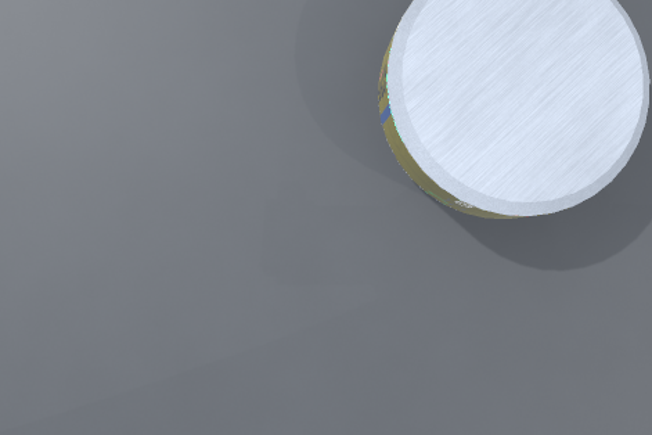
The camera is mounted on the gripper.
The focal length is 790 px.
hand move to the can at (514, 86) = Right: 48 mm, up: 13 mm and forward: 153 mm.
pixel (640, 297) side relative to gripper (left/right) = Right.
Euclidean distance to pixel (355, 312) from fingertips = 165 mm.
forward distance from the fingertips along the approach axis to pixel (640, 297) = 163 mm.
